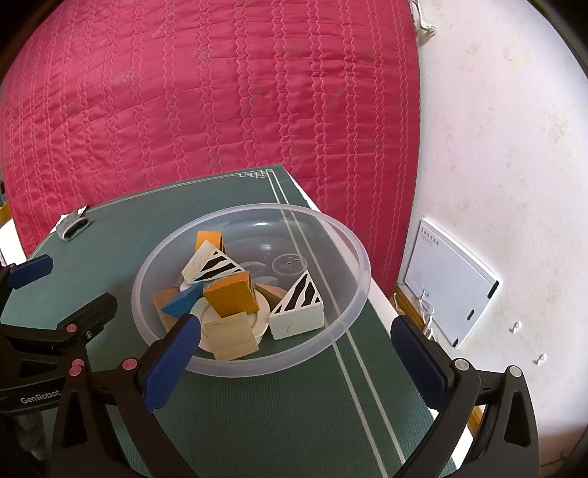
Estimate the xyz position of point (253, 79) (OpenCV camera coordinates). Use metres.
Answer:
(-0.106, -0.442, 0.462)

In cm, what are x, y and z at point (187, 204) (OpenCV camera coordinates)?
(-21.2, -8.9, 41.1)

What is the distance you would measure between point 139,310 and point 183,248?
0.113 m

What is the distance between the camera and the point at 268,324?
157 mm

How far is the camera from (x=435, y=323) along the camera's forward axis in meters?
0.735

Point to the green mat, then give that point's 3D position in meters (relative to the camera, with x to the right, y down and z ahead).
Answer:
(257, 412), at (-0.025, 0.109, 0.122)

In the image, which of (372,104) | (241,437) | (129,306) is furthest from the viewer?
(372,104)

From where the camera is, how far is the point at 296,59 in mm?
451

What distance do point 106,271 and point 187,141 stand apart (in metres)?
0.421

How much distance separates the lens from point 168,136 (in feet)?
1.609

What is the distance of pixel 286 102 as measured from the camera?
51.7cm

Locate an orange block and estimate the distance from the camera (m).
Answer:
(231, 296), 0.147 m

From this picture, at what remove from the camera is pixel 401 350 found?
0.294 ft

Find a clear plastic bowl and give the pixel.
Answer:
(348, 294)

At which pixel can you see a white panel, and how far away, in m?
(451, 287), 0.642 m

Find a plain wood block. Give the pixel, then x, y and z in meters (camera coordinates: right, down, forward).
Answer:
(229,333), at (-0.042, 0.054, 0.135)

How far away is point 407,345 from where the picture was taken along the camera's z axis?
0.085m

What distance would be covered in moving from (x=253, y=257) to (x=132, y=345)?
16.5 cm

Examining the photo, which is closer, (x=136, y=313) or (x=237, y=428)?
(x=237, y=428)

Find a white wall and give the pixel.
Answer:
[495, 147]

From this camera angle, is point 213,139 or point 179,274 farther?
point 213,139

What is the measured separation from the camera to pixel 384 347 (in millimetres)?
158

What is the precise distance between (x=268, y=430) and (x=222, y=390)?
0.045m
